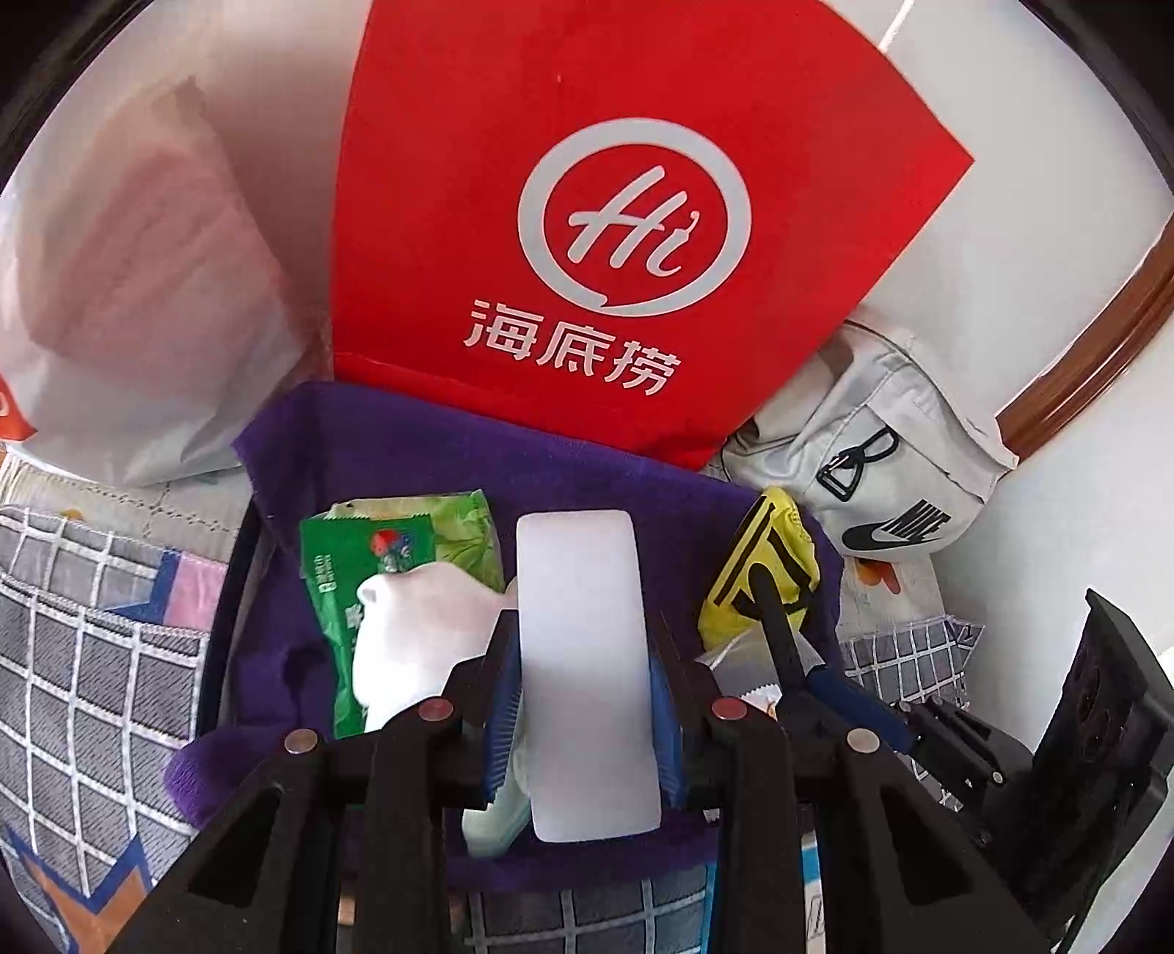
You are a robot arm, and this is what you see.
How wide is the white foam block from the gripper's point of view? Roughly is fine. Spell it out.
Three centimetres.
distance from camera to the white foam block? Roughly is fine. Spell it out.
Ten centimetres.
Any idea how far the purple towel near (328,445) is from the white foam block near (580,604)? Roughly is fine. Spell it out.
Sixteen centimetres.
